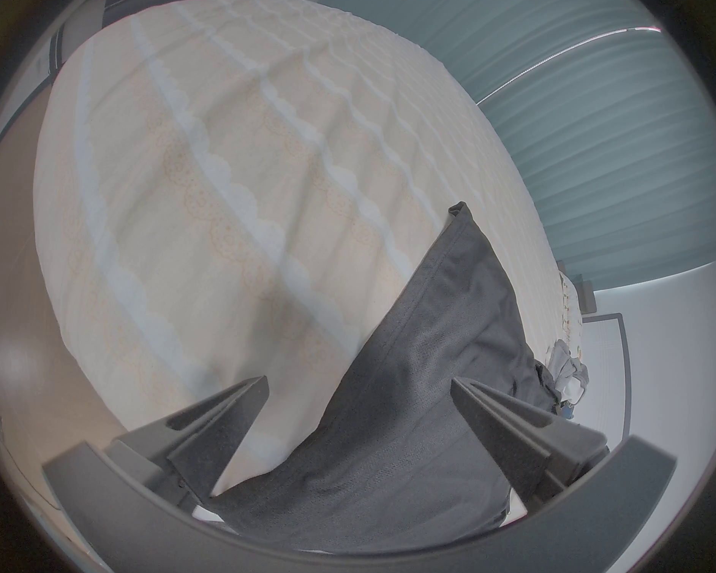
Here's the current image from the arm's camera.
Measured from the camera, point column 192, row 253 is 80mm away.
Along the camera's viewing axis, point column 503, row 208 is 352mm out.
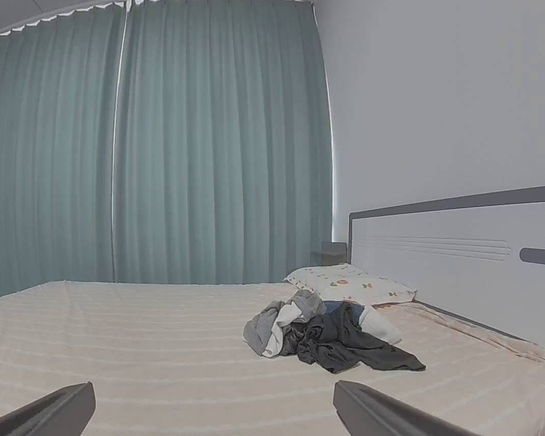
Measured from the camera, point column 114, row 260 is 1714mm away.
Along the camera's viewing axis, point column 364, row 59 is 1594mm out.
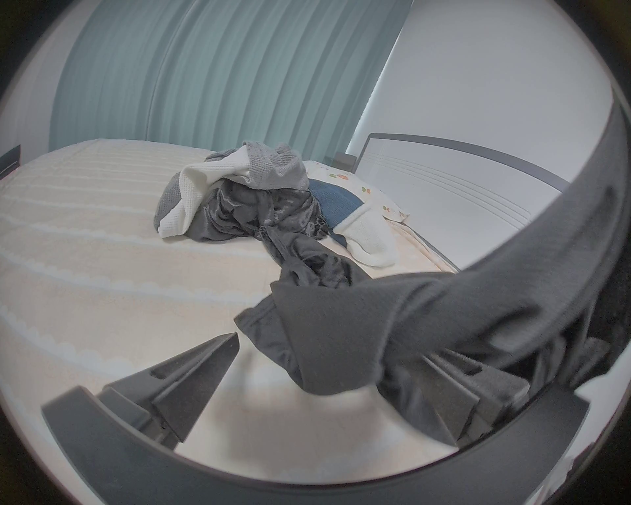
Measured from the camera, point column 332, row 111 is 1188mm away.
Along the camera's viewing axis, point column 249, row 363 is 113mm out.
